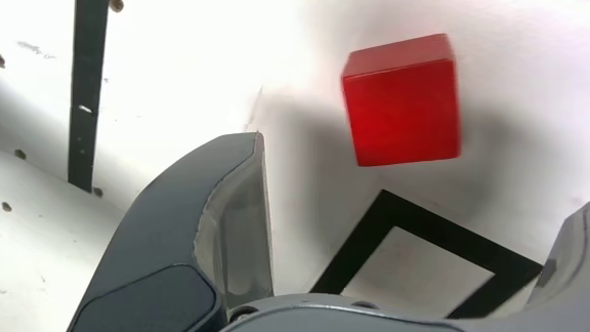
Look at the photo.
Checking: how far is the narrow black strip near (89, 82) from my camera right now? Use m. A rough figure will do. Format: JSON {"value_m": 0.24}
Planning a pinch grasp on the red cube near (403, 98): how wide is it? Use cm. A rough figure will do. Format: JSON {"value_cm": 4}
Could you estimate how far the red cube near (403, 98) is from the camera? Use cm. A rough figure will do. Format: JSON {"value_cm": 15}
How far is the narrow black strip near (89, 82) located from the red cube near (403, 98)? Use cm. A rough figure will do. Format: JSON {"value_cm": 18}
